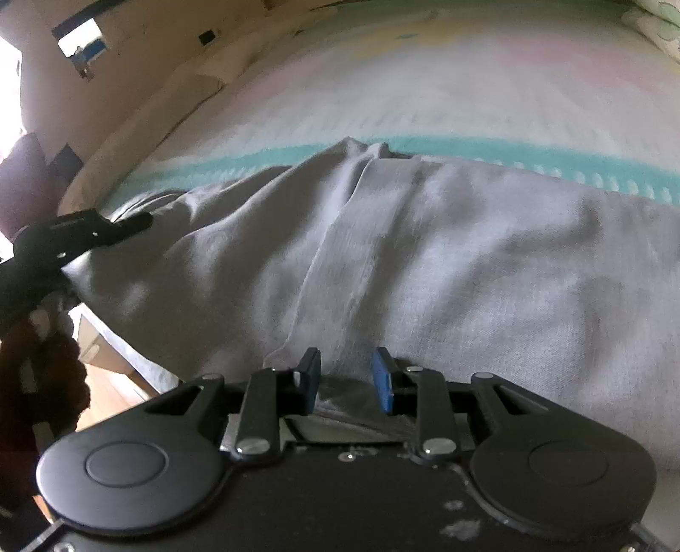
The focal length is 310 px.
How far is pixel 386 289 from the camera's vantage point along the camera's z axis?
15.9 centimetres

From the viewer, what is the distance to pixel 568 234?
14.5 centimetres

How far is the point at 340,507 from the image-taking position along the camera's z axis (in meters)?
0.042

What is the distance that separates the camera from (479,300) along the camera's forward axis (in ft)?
0.475

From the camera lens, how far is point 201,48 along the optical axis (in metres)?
0.916

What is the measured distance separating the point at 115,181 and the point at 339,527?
88.7 centimetres

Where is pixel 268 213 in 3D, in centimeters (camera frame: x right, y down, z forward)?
(-5.1, -4.8, 20.7)

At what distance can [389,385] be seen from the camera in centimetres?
9.5

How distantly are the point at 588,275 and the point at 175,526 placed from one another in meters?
0.199

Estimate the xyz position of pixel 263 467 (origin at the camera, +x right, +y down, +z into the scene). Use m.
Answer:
(-0.015, 0.035, 0.051)

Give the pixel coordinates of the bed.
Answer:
[425, 98]

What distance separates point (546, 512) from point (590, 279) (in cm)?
15.4

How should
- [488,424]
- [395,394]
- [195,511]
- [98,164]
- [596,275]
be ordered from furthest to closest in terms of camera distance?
[98,164] → [596,275] → [395,394] → [488,424] → [195,511]

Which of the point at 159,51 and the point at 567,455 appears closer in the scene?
the point at 567,455

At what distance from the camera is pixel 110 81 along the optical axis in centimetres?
69.9

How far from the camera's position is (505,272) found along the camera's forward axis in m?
0.148

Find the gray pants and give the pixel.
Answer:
(468, 263)

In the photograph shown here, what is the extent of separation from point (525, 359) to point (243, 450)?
133 millimetres

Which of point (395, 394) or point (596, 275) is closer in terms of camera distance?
point (395, 394)
